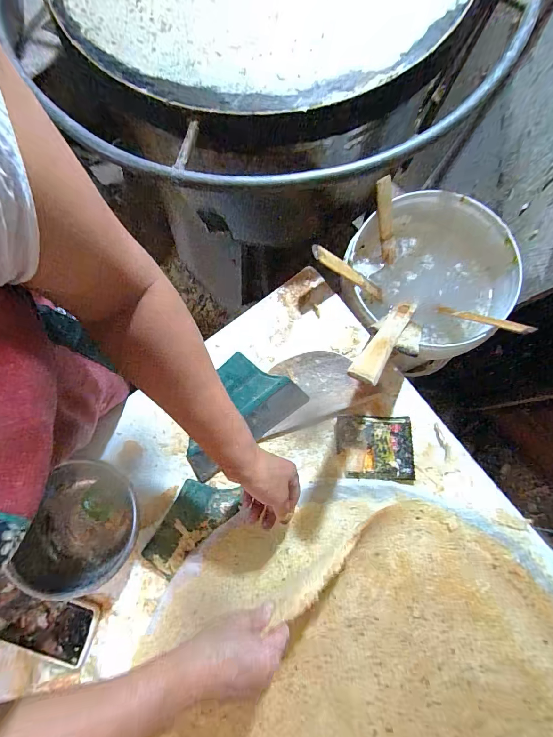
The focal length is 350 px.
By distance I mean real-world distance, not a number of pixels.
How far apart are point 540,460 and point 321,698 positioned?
1.007 metres

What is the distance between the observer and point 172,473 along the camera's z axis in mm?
531

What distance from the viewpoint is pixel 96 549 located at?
49.8cm

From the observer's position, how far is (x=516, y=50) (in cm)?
50.2

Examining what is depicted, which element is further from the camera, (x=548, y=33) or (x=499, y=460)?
(x=499, y=460)

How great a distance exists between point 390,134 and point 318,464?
54.1 centimetres

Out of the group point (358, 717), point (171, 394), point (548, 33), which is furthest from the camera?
point (548, 33)

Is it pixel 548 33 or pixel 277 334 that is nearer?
pixel 277 334

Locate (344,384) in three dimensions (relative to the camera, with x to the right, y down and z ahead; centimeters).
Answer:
(10.4, 2.5, 53.4)

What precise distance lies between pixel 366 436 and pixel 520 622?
29.9 cm

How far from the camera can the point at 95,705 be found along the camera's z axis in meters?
0.274

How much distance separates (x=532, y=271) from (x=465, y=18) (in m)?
0.417

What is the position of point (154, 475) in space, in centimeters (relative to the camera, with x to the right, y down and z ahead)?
(-18.4, 16.1, 53.0)

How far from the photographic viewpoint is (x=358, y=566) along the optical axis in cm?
47.7

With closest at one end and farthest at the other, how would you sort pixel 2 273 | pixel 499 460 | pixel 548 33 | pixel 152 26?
pixel 2 273 < pixel 152 26 < pixel 548 33 < pixel 499 460

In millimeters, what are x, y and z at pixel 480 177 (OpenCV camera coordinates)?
(508, -477, 875)

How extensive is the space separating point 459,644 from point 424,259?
0.607 metres

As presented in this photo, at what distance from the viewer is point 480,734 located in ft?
1.426

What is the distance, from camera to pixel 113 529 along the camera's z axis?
503mm

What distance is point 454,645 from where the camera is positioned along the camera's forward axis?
453mm

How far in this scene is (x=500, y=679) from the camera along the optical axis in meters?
0.444

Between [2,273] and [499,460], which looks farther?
[499,460]

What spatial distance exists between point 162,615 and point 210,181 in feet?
1.928
